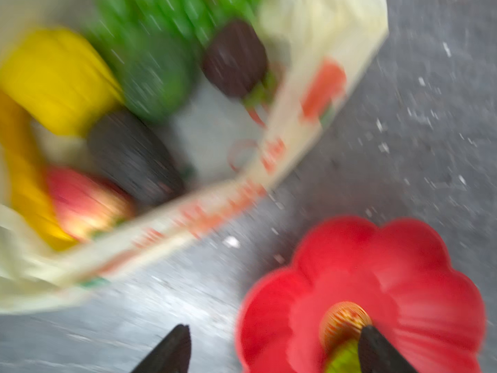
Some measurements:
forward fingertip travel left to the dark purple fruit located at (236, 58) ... 15.9 cm.
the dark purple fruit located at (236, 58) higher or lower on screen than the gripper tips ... Higher.
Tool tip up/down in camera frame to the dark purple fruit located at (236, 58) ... Up.
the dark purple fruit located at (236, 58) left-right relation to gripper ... Left.
